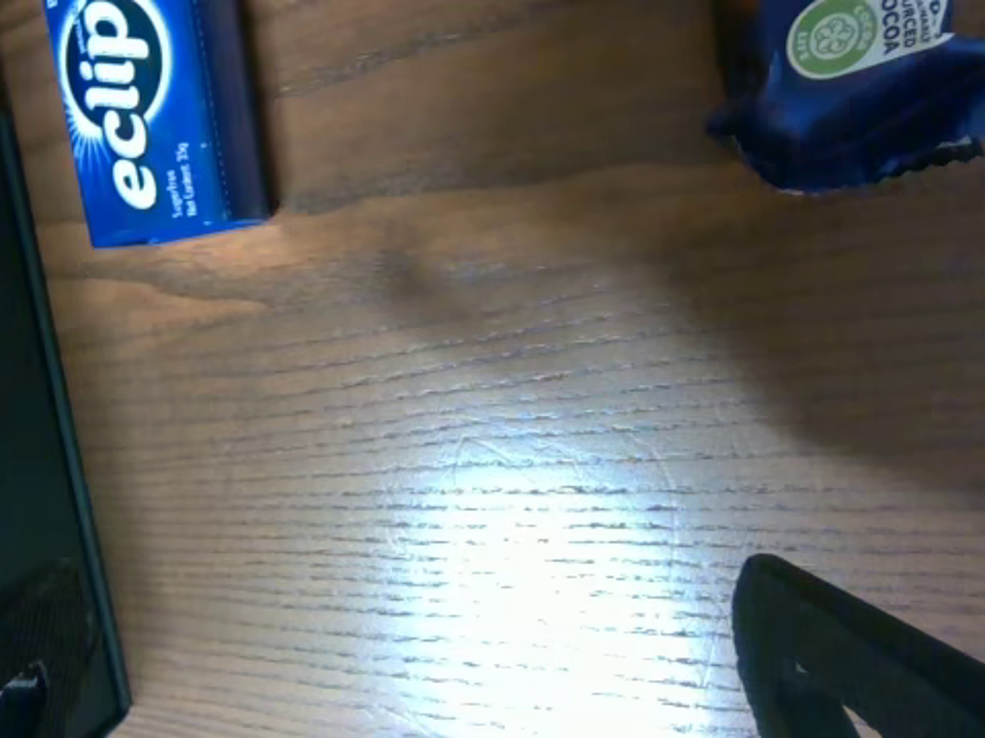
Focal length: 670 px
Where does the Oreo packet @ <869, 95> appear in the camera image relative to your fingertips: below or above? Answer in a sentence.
In the camera image, the Oreo packet @ <869, 95> is above the fingertips.

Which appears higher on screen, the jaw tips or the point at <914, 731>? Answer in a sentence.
In the photo, the jaw tips appear higher than the point at <914, 731>.

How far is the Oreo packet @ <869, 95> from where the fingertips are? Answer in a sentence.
Measured from the fingertips, the Oreo packet @ <869, 95> is 10 cm away.

